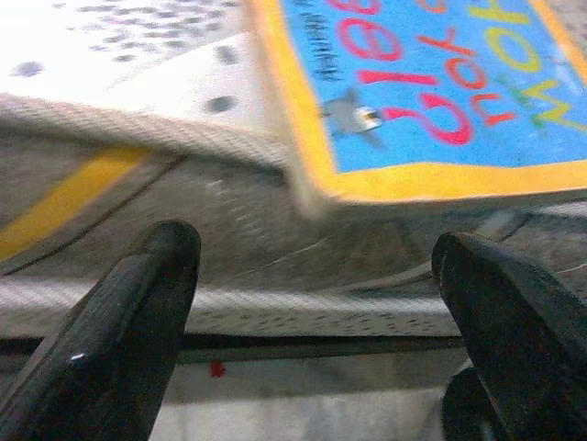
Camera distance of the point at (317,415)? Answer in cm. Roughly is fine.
approx. 48 centimeters
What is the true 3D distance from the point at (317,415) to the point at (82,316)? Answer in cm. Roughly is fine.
approx. 49 centimeters
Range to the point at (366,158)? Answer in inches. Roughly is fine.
approx. 4 inches
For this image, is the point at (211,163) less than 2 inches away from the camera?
no
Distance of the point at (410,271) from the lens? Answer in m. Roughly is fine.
approx. 0.16 meters
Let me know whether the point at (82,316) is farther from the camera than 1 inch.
yes
